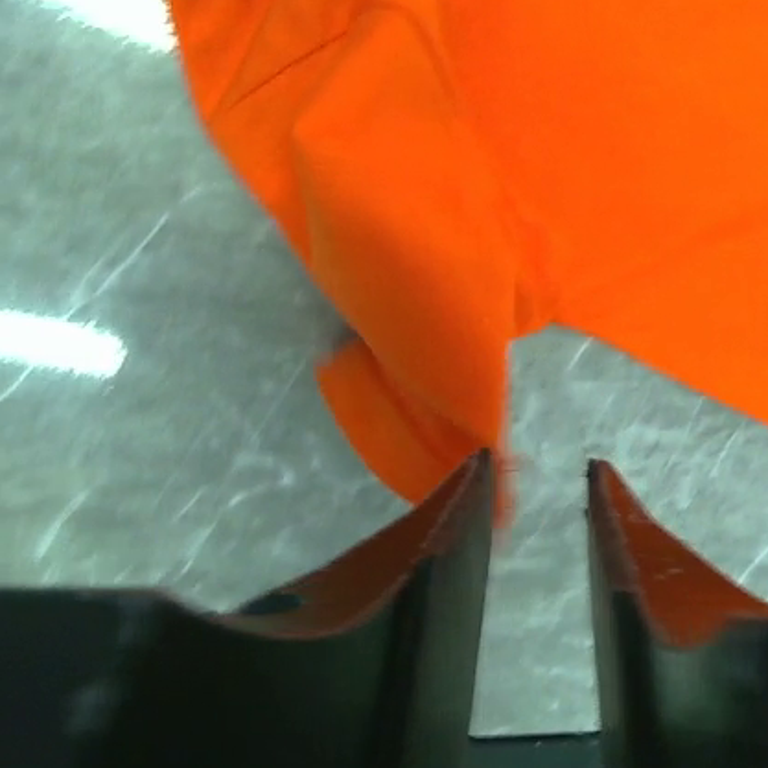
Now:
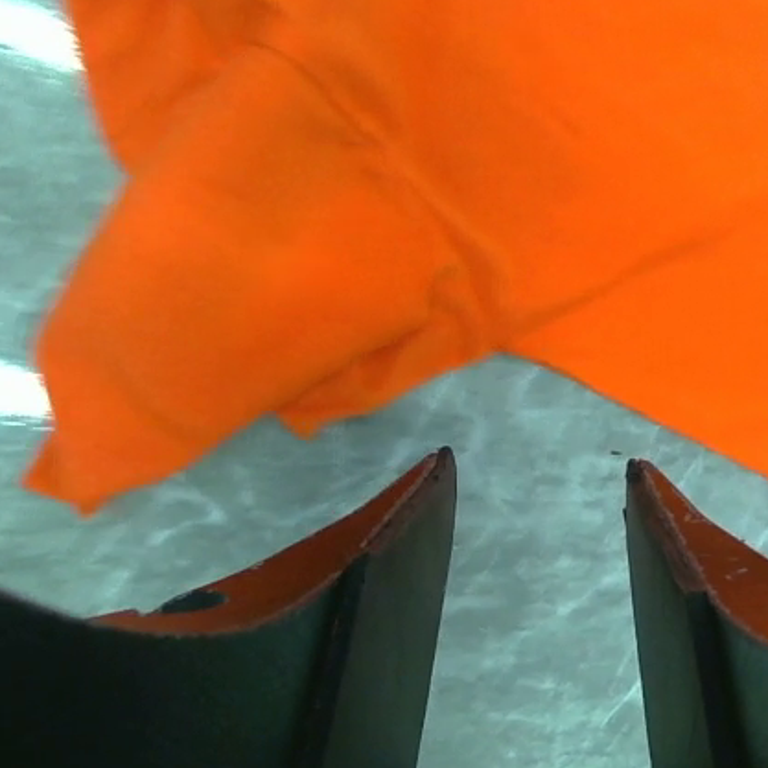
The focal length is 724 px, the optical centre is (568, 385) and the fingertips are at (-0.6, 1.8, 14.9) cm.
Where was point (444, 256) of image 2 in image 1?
[507, 240]
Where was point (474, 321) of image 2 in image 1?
[531, 298]
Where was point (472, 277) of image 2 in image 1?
[531, 256]
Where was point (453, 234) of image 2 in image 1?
[516, 215]
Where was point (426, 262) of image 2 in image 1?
[490, 243]
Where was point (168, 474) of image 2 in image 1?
[244, 441]
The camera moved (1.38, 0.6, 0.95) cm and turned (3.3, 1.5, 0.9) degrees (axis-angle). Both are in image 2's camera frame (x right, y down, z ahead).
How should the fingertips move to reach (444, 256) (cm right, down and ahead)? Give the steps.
Match in image 1: (507, 240)
Lens distortion: small
Corrected for the turn = (507, 240) rotated by (-3.3, -1.5, -0.9) degrees = (487, 284)
Shift in x = 487 - 444 = 43 px
Pixels from centre = 487 - 568 = -81 px
Depth = (focal length × move right - pixels from centre × move ahead) / shift = (724 × 1.38 - (-81) × 0.95) / 43 = (999.12 - (-76.95)) / 43 = 1076.07 / 43 = 25.0 cm
Right of the camera = (x - centre x) × depth / focal length = (444 - 568) × 25.0 / 724 = -4.3 cm
Down from the camera = (y - centre y) × depth / focal length = (256 - 385) × 25.0 / 724 = -4.5 cm
Offset = (right, down, depth) - fingertips = (-4.3, -4.5, 25.0) - (-0.6, 1.8, 14.9) = (-3.7, -6.3, 10.1) cm
Between the fingers? no
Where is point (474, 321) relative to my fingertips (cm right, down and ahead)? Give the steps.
Match in image 1: (531, 298)
Lens distortion: small
Corrected for the turn = (531, 298) rotated by (-3.3, -1.5, -0.9) degrees = (511, 341)
Shift in x = 511 - 474 = 37 px
Pixels from centre = 511 - 568 = -57 px
Depth = (focal length × move right - pixels from centre × move ahead) / shift = (724 × 1.38 - (-57) × 0.95) / 37 = (999.12 - (-54.15)) / 37 = 1053.27 / 37 = 28.5 cm
Right of the camera = (x - centre x) × depth / focal length = (474 - 568) × 28.5 / 724 = -3.7 cm
Down from the camera = (y - centre y) × depth / focal length = (321 - 385) × 28.5 / 724 = -2.5 cm
Offset = (right, down, depth) - fingertips = (-3.7, -2.5, 28.5) - (-0.6, 1.8, 14.9) = (-3.1, -4.3, 13.6) cm
Between the fingers? no
